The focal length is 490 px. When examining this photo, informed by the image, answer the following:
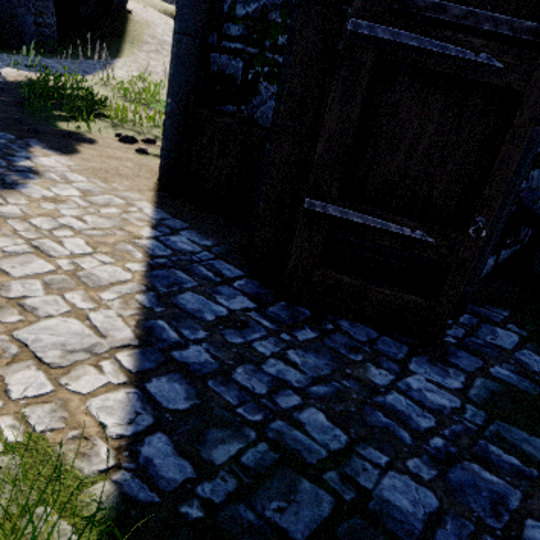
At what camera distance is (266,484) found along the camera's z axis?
227cm

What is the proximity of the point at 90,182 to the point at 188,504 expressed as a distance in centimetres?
488

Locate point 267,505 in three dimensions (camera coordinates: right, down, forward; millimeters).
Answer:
(-11, 1092, 2153)

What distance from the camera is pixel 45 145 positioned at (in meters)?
7.23

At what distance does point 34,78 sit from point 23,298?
11.8 m

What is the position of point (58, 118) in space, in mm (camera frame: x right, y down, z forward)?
(-3808, -2681, 9216)

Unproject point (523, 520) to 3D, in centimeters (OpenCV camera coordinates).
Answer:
(131, 129, 236)

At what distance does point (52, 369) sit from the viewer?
2.73 meters

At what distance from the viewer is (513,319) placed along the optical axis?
449 centimetres

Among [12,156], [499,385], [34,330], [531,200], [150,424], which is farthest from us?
[12,156]

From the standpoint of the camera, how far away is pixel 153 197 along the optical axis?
6091 mm

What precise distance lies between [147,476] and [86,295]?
178 cm

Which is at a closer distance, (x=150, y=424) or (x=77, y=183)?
(x=150, y=424)

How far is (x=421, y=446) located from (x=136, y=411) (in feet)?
5.40

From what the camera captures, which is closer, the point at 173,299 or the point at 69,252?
the point at 173,299

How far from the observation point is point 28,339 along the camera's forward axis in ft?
9.68

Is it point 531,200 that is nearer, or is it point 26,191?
point 531,200

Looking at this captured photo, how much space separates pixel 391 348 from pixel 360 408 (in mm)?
920

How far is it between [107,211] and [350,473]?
155 inches

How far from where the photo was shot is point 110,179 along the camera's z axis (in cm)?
641

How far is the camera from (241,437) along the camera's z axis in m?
2.54

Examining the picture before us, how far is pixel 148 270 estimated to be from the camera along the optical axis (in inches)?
165

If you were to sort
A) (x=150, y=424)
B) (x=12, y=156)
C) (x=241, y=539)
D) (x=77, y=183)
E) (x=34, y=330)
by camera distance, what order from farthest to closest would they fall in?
(x=12, y=156)
(x=77, y=183)
(x=34, y=330)
(x=150, y=424)
(x=241, y=539)
